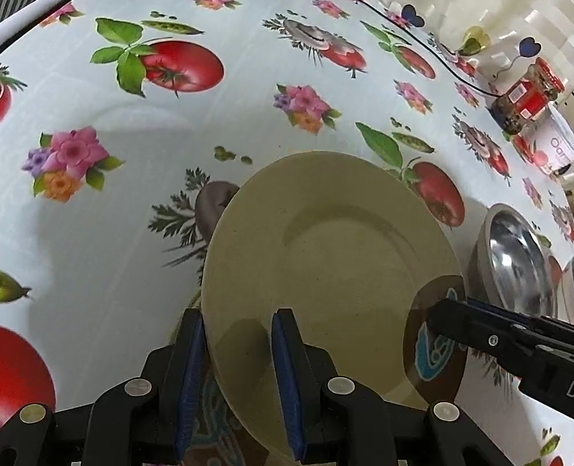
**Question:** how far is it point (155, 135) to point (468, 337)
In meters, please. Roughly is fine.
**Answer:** They're about 0.21 m apart.

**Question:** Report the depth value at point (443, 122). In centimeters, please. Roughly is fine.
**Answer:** Its depth is about 37 cm.

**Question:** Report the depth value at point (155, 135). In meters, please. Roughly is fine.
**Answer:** 0.20 m or so.

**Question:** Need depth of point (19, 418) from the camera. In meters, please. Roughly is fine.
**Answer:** Approximately 0.05 m.

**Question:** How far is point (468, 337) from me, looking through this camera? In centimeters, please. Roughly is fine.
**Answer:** Close to 15 cm.

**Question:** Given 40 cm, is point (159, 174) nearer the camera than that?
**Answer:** yes

